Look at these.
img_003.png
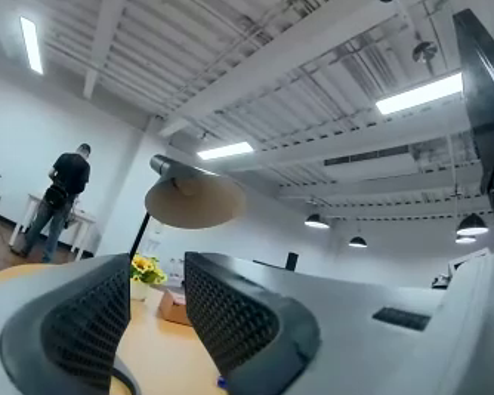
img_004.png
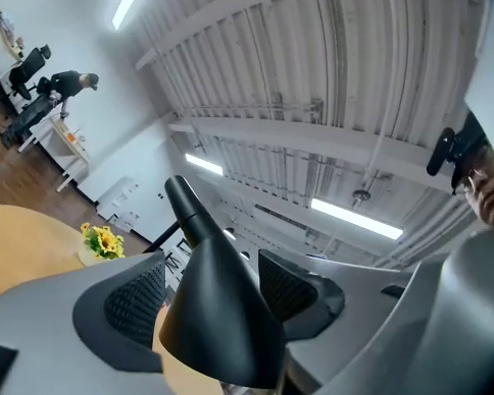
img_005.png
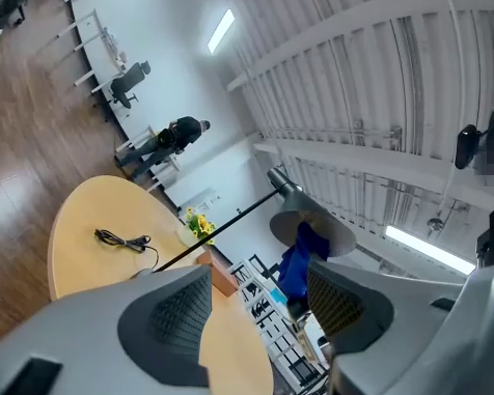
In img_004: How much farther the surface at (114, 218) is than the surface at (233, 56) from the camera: 1.4 m.
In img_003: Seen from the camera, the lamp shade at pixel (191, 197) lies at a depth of 0.3 m.
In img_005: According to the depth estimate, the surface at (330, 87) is 1.6 m from the camera.
